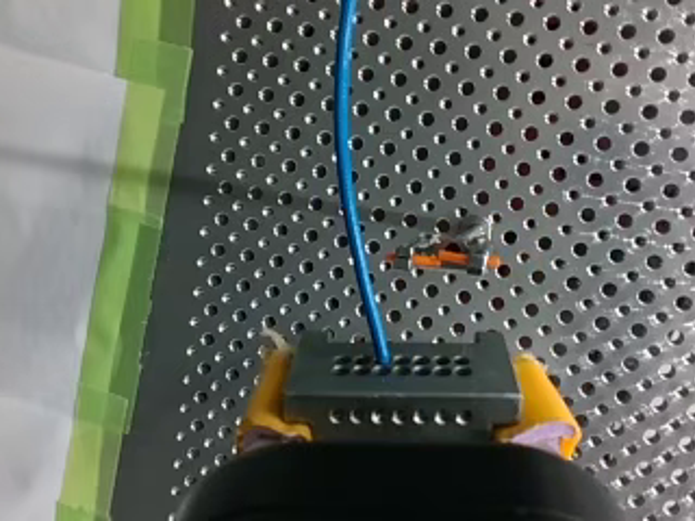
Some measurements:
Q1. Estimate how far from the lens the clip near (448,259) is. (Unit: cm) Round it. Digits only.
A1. 23

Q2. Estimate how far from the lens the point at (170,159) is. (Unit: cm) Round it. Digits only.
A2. 43

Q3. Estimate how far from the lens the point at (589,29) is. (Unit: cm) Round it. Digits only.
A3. 36

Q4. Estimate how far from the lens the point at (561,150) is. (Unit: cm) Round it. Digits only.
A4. 36

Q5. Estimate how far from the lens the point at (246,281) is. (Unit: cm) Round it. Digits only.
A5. 43

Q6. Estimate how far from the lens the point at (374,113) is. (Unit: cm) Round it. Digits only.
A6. 39

